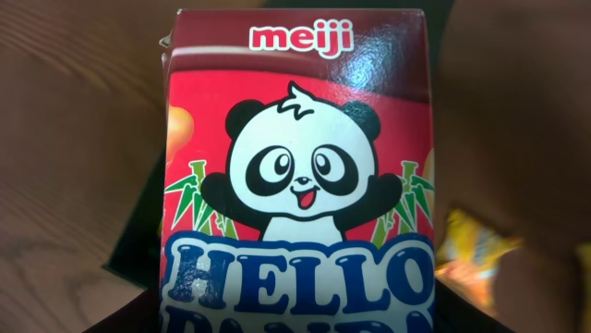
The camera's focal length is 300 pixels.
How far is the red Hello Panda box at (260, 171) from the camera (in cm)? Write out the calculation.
Real size ≈ 5.8 cm
Opposite edges: (166, 171), (433, 171)
Size in the image = 433 - 166 = 267 px
Distance = focal length · real size / size in the image = 300 · 5.8 / 267 = 6.5 cm
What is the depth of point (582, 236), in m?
0.282
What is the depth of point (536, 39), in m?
0.321
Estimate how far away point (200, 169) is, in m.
0.065
